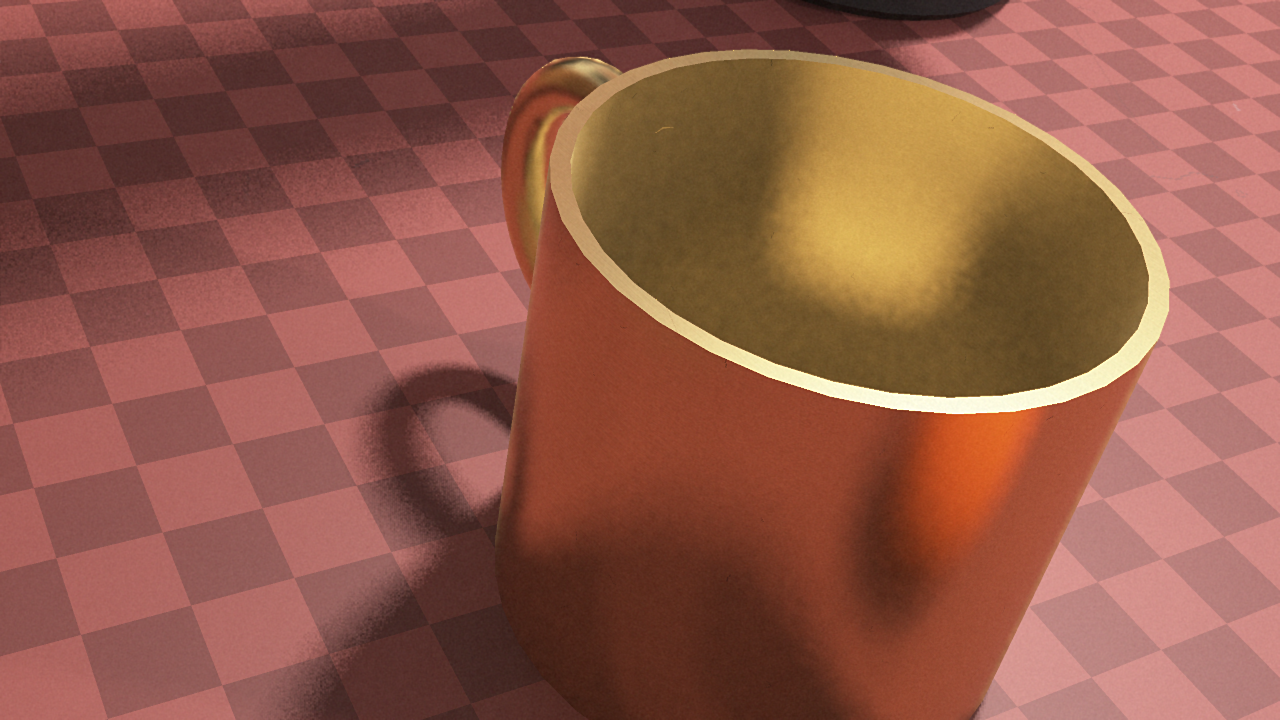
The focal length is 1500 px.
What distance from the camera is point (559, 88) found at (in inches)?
10.32

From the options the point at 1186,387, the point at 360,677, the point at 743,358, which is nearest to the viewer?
the point at 743,358

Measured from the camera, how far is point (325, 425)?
28.1 cm

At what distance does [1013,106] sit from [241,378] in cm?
24.2

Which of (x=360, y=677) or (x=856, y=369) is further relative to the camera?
(x=856, y=369)

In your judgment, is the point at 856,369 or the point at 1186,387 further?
the point at 1186,387

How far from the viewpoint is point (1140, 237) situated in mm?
225

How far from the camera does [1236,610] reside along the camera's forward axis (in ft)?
0.926

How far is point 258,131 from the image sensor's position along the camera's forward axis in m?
0.354

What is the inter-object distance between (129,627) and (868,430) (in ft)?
0.413

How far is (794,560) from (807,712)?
3.2 centimetres

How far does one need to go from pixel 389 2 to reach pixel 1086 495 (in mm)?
233

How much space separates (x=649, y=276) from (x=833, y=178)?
0.122ft

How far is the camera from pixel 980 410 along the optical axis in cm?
18.7

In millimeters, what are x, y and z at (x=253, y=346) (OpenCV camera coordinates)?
(-76, -3, 295)

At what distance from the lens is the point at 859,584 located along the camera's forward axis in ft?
0.672

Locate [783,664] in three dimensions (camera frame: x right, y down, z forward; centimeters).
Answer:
(2.1, 4.4, 21.6)

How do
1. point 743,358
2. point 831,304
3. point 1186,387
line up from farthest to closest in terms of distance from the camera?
point 1186,387
point 831,304
point 743,358

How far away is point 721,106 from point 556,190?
0.179 feet

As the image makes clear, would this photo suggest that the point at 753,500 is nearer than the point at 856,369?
Yes

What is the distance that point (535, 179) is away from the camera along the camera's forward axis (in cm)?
28.3

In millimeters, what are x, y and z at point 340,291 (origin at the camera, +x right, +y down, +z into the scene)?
(-63, -14, 313)

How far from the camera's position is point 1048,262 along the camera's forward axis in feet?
0.817
